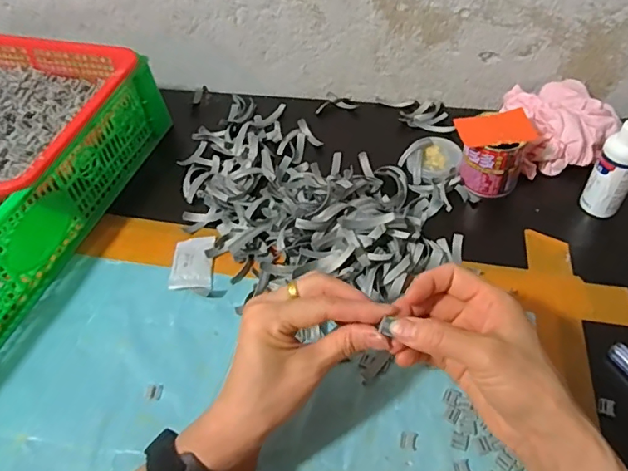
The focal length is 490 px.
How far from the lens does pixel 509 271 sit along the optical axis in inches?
18.49

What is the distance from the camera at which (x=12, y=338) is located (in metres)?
0.48

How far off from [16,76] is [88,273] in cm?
28.5

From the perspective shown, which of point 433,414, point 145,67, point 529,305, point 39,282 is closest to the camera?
point 433,414

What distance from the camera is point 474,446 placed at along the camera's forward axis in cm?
37.4

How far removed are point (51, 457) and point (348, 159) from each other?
0.40 m

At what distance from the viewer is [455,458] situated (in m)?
0.37

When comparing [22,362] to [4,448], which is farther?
[22,362]

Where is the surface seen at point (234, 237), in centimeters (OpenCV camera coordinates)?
(-7.9, 0.1, 51.6)

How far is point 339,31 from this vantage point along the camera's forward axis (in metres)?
0.61

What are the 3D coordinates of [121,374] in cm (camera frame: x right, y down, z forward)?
(-16.3, 11.9, 44.6)

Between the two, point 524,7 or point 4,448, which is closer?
point 4,448

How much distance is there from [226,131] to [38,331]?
0.31m

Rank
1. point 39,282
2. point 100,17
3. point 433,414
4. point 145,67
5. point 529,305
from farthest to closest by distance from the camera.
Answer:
point 100,17 > point 145,67 > point 39,282 > point 529,305 > point 433,414

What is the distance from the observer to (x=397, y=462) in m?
0.38

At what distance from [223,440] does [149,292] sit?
0.724 feet

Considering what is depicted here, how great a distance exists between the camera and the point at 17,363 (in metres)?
0.46

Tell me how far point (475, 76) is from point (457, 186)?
17.0 centimetres

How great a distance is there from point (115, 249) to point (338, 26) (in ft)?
1.22

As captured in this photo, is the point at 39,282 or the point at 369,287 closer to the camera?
the point at 369,287

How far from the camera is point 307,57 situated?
2.135ft

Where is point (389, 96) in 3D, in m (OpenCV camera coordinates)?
(0.105, -0.190, 0.659)

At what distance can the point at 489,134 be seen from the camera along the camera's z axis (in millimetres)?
496
